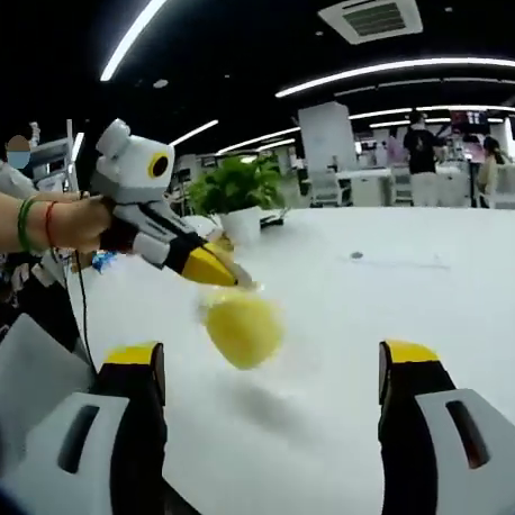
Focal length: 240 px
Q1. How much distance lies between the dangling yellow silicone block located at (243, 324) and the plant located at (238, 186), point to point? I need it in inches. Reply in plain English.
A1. The 3D distance between the dangling yellow silicone block located at (243, 324) and the plant located at (238, 186) comes to 25.7 in.

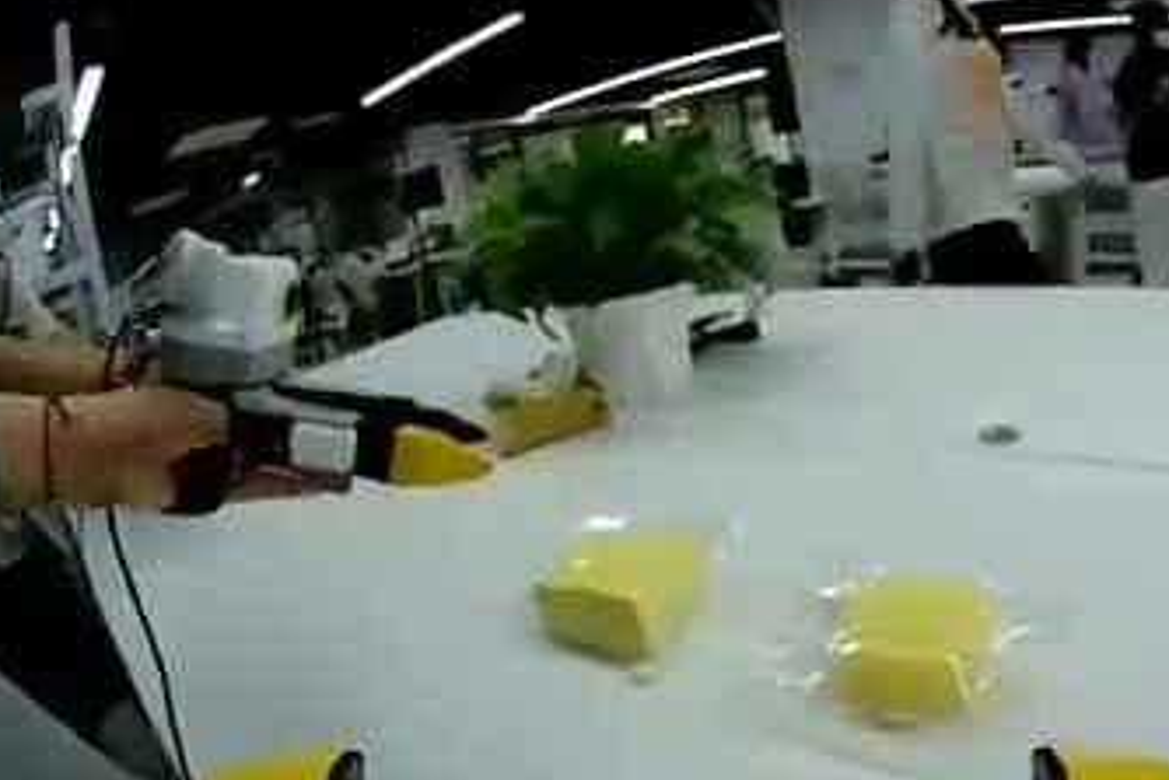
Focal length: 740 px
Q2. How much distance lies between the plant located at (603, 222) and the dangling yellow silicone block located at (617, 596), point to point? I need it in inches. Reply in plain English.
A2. The 3D distance between the plant located at (603, 222) and the dangling yellow silicone block located at (617, 596) comes to 19.4 in.

